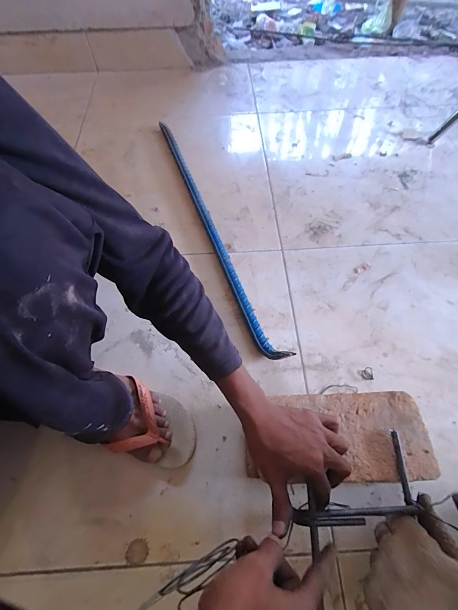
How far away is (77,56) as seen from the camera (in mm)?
862

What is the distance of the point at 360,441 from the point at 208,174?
64.6cm

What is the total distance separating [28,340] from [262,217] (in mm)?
582

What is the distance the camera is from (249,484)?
0.428 metres

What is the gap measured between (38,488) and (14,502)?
33 mm

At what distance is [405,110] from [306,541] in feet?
3.459

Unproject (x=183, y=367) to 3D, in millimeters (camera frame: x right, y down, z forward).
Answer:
(-78, 108, 515)

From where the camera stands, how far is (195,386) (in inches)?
19.68

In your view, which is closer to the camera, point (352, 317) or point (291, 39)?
point (352, 317)

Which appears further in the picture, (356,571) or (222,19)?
(222,19)

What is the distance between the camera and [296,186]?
71.8 cm

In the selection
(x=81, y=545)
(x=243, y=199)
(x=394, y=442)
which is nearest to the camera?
(x=394, y=442)

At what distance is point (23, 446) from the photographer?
0.457 metres

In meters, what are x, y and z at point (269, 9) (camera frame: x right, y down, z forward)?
(0.169, -1.248, 1.264)

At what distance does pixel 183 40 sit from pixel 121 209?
900mm

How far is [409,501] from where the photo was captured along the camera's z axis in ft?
1.083

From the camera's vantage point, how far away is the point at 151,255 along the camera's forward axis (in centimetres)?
30.8

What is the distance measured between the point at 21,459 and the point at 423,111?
3.980ft

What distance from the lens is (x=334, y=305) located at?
0.575 meters

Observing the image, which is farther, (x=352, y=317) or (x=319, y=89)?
(x=319, y=89)

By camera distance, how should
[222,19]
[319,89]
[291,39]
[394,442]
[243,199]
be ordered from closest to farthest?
[394,442] < [243,199] < [319,89] < [291,39] < [222,19]

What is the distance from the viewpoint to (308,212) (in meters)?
0.682

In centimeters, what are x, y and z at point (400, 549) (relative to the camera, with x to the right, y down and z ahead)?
(16.9, 24.1, 29.5)
